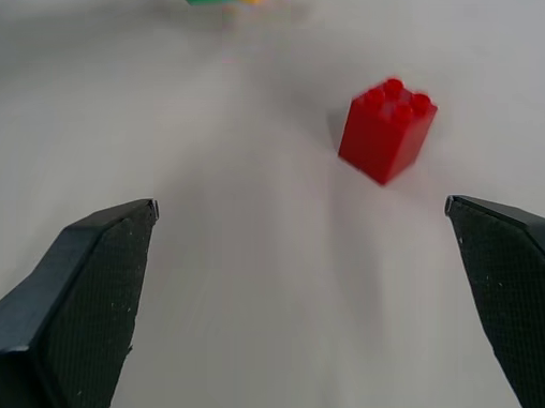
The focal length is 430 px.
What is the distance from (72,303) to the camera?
0.209 feet

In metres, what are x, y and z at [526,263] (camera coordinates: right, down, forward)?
(0.043, 0.010, 0.071)

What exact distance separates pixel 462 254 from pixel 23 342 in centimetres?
8.8

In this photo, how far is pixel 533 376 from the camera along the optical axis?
7.0 centimetres

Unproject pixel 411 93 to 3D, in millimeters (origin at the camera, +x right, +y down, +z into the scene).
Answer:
(68, -54, 203)

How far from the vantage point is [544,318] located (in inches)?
2.63

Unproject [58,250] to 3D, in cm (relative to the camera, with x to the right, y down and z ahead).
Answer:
(-3.5, 0.7, 7.0)

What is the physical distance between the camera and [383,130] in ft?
0.639

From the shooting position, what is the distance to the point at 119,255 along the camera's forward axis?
82 mm

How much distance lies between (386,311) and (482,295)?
8.5 cm

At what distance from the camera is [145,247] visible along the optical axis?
98mm

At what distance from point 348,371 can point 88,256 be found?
113mm

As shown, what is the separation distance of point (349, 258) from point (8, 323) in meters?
0.146

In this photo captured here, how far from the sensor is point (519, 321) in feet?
0.240

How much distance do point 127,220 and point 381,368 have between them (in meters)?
0.109

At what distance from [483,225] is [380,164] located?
0.124 meters

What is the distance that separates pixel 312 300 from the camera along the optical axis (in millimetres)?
172

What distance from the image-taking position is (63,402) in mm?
62
